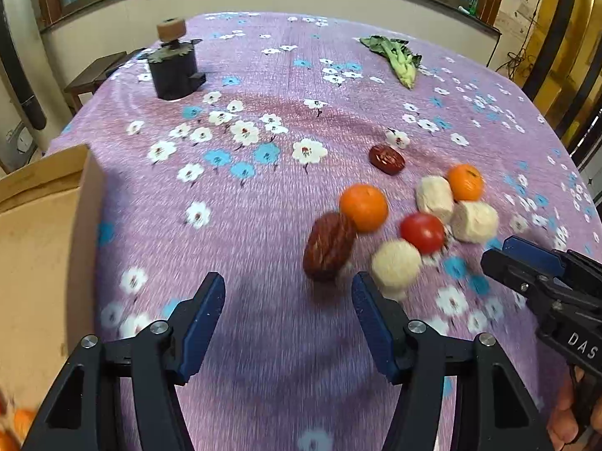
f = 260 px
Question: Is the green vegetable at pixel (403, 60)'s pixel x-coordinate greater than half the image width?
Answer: yes

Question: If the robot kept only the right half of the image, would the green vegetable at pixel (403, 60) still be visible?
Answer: yes

